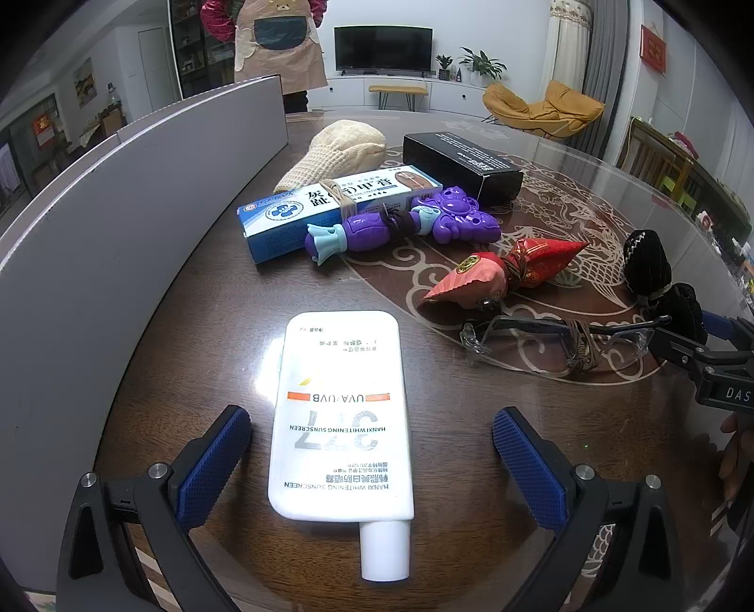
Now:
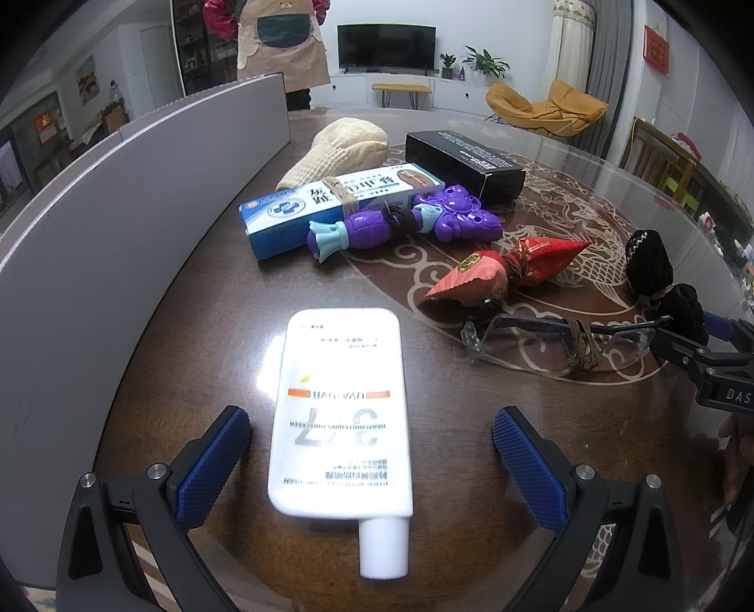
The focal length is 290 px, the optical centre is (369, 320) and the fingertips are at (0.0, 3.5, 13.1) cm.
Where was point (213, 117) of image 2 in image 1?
[211, 120]
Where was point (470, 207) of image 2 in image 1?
[468, 208]
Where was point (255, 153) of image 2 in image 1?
[253, 155]
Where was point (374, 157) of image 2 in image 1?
[372, 158]
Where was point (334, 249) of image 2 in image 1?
[332, 251]
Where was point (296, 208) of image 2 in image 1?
[294, 210]
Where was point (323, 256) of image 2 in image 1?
[321, 258]
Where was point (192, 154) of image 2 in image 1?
[187, 156]
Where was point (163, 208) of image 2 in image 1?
[157, 213]
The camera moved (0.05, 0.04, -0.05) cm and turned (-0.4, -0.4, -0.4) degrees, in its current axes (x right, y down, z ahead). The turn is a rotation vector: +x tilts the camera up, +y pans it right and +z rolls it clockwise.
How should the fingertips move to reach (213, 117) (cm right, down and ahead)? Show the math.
In image 1: (211, 120)
Lens distortion: too large to triangulate
Depth ≈ 15.8 cm
Right of the camera ≈ -12.1 cm
Down from the camera ≈ -15.7 cm
From the fingertips = (right, down, depth) − fingertips = (-12.1, -15.7, 15.8) − (0.0, 3.5, 13.1) = (-12.1, -19.2, 2.7) cm
Between the fingers? no
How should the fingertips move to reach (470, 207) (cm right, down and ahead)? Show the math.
In image 1: (468, 208)
Lens distortion: too large to triangulate
Depth ≈ 17.4 cm
Right of the camera ≈ 6.7 cm
Down from the camera ≈ -7.5 cm
From the fingertips = (right, down, depth) − fingertips = (6.7, -7.5, 17.4) − (0.0, 3.5, 13.1) = (6.7, -11.0, 4.3) cm
Between the fingers? no
